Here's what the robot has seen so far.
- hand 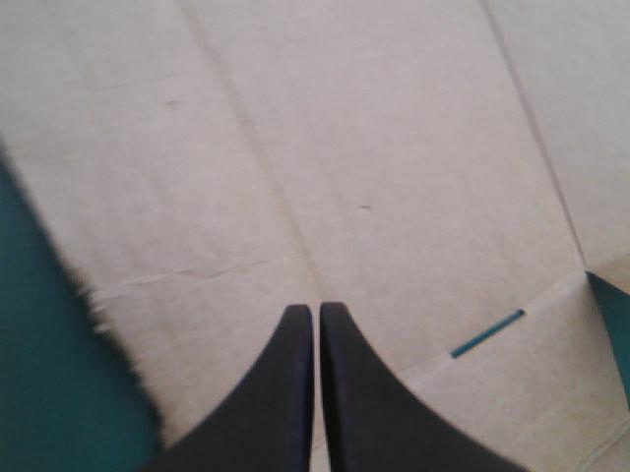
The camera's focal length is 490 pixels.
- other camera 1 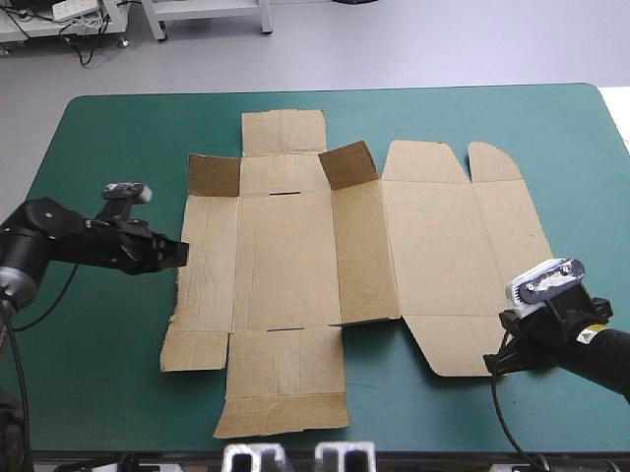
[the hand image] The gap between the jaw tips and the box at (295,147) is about 0.14 m.
